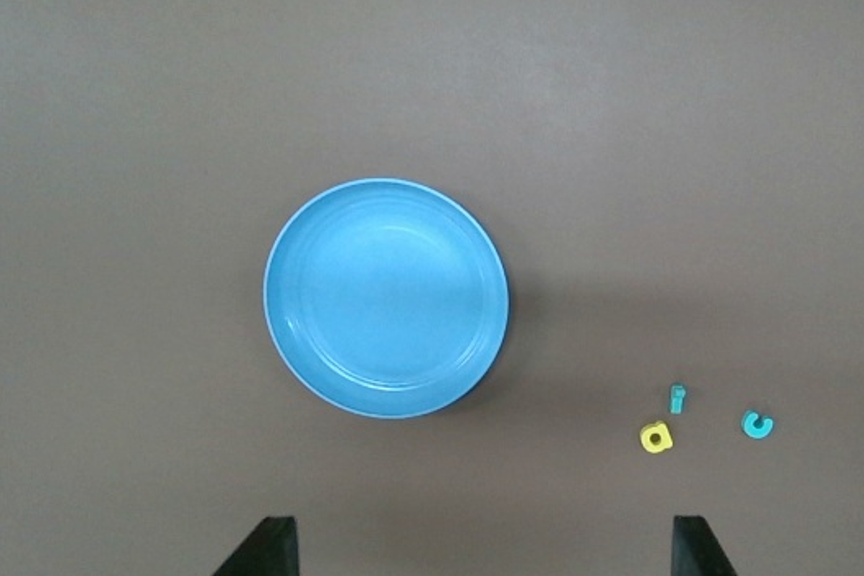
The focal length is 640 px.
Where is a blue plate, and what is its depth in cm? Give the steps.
Position in the image: (385, 282)
Endpoints: (299, 211), (474, 385)
Apparent span = √((474 - 299)² + (385 - 211)²) = 247 px
Physical span ≈ 19.9 cm
Distance from the camera = focal length · physical span / apparent span = 640 · 19.9 / 247 = 51.6 cm
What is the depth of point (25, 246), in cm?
53.1
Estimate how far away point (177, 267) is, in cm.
53.3
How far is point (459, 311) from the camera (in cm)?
53.4
